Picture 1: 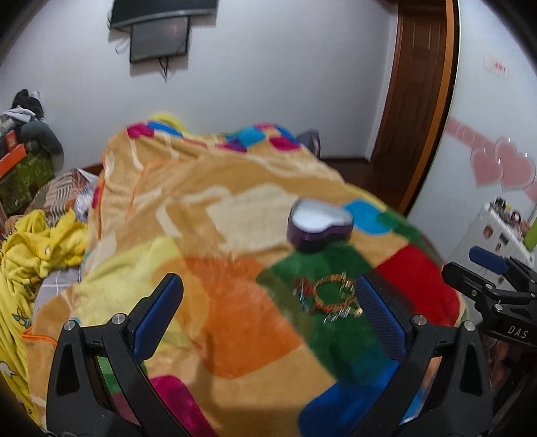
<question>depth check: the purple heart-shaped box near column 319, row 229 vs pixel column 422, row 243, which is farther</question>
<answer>Pixel column 422, row 243</answer>
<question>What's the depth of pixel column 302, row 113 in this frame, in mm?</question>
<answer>1580 mm</answer>
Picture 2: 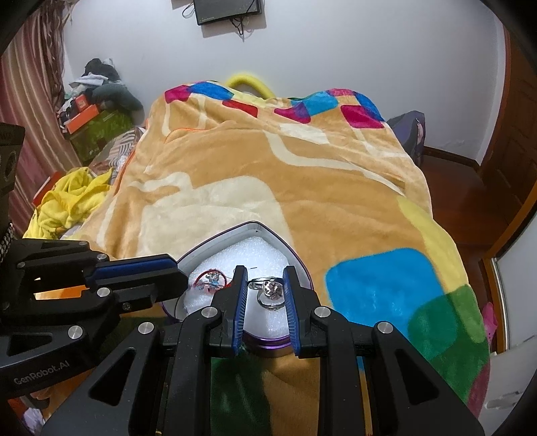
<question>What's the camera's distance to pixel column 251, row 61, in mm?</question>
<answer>1031 mm</answer>
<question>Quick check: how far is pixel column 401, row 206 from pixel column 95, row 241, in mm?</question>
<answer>369 mm</answer>
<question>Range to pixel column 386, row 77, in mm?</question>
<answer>906 mm</answer>
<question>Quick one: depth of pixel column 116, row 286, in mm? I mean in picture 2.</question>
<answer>81 mm</answer>
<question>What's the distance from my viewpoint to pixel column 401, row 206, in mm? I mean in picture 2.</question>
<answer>190 mm</answer>
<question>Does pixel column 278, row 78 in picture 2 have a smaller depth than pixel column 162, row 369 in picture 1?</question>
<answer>No</answer>
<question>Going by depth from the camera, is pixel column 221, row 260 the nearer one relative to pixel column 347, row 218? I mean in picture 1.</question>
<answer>Yes</answer>
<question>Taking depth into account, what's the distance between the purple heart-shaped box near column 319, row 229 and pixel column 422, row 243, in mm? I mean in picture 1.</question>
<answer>227 mm</answer>
